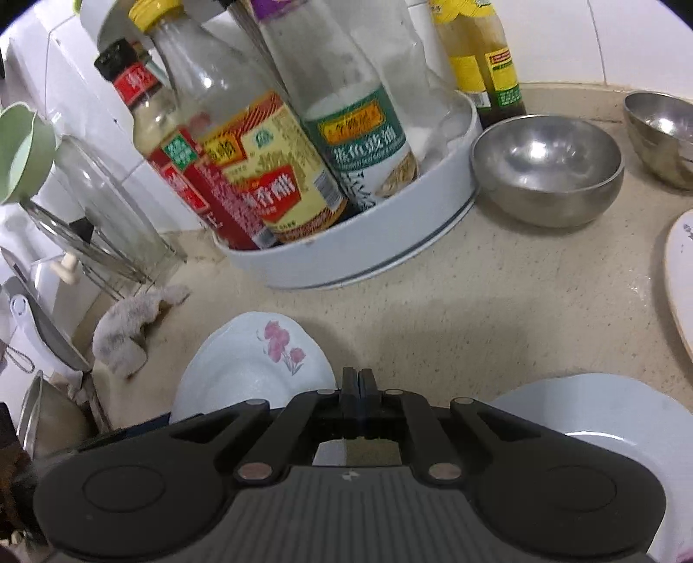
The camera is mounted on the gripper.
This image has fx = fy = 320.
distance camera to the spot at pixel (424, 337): 199 millimeters
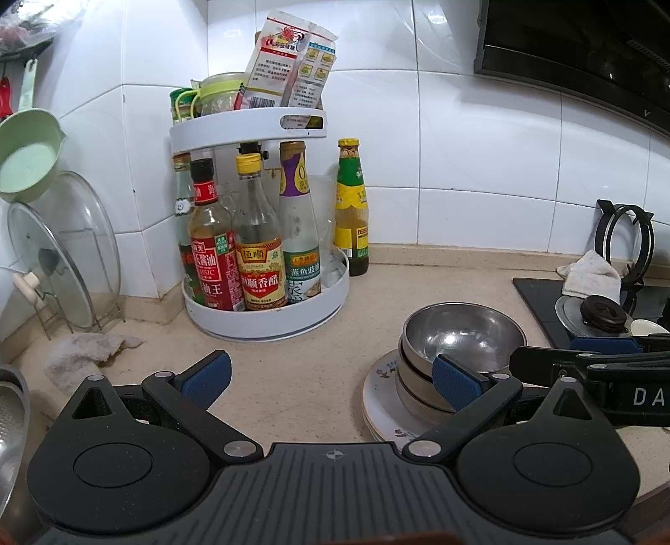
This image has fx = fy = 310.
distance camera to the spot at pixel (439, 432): 65 millimeters
